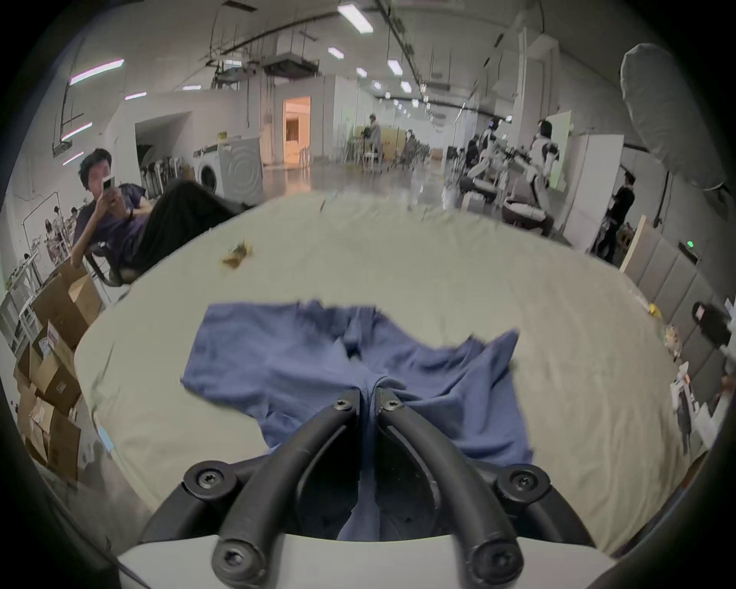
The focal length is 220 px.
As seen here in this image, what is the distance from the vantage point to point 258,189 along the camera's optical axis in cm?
214.0

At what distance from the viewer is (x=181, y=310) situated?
1.059 ft

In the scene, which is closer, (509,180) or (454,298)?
(454,298)

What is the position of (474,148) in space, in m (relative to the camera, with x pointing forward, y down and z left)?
(3.360, -2.911, -2.097)

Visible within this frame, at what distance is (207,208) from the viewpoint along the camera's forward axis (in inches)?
24.60

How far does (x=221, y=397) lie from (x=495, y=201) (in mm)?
4330

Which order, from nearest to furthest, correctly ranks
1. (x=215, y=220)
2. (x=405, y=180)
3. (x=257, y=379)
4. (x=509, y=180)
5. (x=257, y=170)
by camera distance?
(x=257, y=379) → (x=215, y=220) → (x=257, y=170) → (x=509, y=180) → (x=405, y=180)

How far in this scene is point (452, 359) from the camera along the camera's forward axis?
0.880 feet

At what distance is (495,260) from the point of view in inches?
21.30

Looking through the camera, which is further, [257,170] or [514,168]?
[514,168]

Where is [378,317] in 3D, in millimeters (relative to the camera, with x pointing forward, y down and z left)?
(327, 33, -15)

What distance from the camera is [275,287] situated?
1.291ft

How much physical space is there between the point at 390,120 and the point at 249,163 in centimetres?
541.3

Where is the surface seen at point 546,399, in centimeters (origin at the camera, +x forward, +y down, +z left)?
(23.0, 15.5, -26.7)

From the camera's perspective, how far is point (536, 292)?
43.7 centimetres

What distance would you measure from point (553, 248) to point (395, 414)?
1054 millimetres

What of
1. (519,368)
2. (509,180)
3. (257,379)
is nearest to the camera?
(257,379)

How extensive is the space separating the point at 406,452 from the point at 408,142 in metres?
7.224

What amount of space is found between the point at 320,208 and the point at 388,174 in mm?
4641

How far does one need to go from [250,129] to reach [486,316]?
317.98 inches

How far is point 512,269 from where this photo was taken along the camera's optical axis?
512 mm

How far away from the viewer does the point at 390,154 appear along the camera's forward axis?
18.796 feet

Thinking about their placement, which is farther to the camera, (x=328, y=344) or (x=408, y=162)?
(x=408, y=162)
